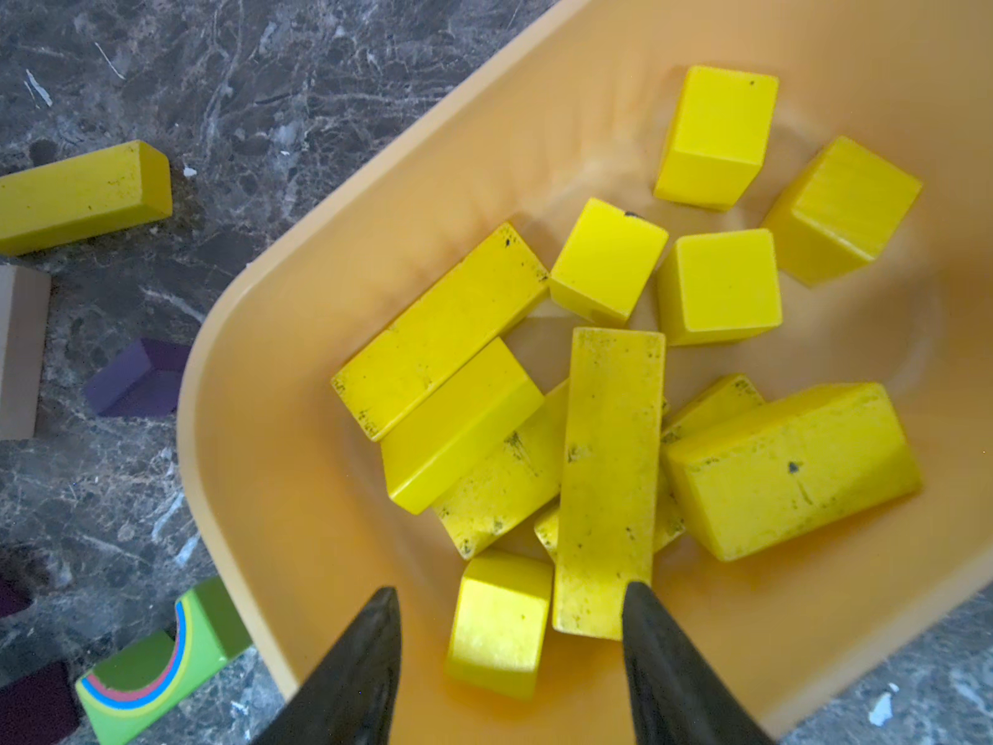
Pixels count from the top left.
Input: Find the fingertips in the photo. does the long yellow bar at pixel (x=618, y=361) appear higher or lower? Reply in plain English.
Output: The long yellow bar at pixel (x=618, y=361) is higher in the photo.
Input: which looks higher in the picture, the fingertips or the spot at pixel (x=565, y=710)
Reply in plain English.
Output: The fingertips are higher in the picture.
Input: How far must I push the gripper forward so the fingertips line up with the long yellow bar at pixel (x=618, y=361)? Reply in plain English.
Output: Something like 6 cm.
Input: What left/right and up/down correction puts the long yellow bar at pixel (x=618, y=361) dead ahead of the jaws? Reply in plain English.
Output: Move 3 cm right and 3 cm up.
